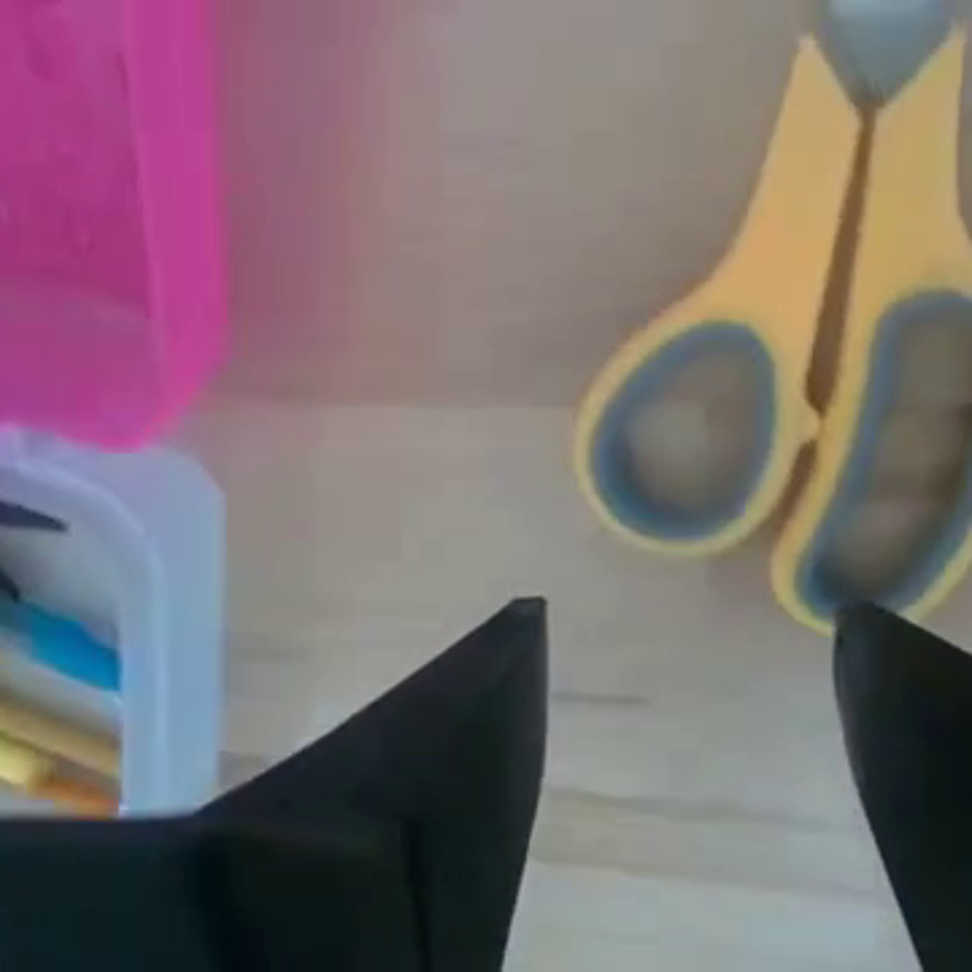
[INFO] side shift to align with the scissors at 835,406: right 1.1 inches
[INFO] forward reach from the fingertips to the scissors at 835,406: 1.9 inches
